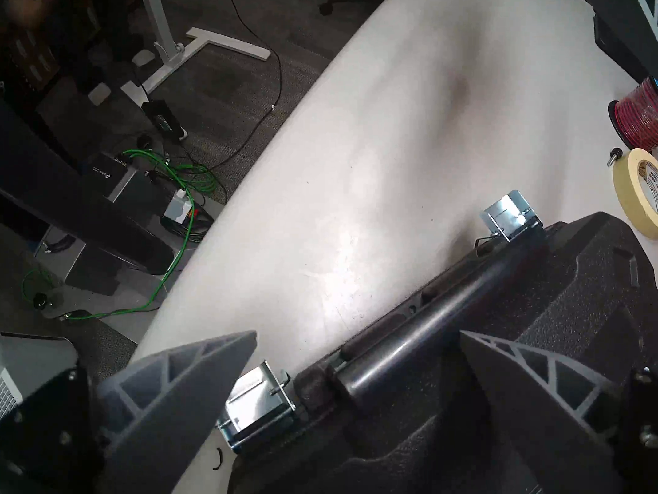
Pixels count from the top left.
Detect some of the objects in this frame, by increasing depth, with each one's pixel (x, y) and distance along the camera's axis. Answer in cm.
- black power adapter: [157, 111], 93.5 cm
- green cable: [203, 181], 109.1 cm
- sneaker: [101, 91], 111.6 cm

